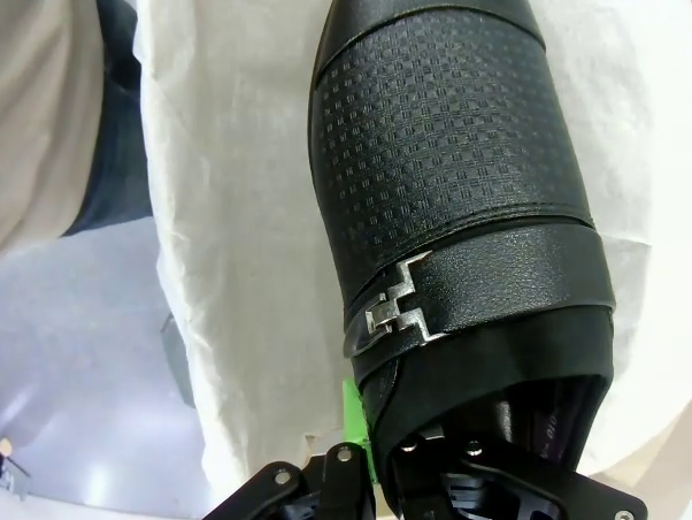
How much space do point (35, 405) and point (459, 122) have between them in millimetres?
1841

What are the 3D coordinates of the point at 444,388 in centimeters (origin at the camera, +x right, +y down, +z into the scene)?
(2.3, 2.9, 9.0)

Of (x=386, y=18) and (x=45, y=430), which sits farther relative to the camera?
(x=45, y=430)

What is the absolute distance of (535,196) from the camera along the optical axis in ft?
0.31

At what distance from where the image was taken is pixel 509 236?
0.304 ft

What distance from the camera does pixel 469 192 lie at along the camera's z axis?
0.10 metres

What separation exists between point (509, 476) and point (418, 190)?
7.2 cm

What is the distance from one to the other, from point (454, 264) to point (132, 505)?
76.99 inches

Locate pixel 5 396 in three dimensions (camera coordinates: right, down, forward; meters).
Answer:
(-1.438, 0.545, 1.256)

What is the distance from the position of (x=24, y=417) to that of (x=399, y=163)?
75.98 inches

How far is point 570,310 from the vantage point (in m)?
0.09

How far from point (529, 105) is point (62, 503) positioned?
2.30m

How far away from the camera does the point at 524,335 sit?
86 mm

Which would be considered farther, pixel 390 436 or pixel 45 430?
pixel 45 430

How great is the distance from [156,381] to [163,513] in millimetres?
725

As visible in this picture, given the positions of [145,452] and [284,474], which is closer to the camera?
[284,474]

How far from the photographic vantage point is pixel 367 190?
0.11 meters

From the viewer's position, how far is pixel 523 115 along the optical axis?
0.324 ft

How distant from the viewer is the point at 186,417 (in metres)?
1.29

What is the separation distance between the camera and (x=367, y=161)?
0.11m

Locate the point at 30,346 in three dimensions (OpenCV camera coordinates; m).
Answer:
(-1.166, 0.301, 1.199)
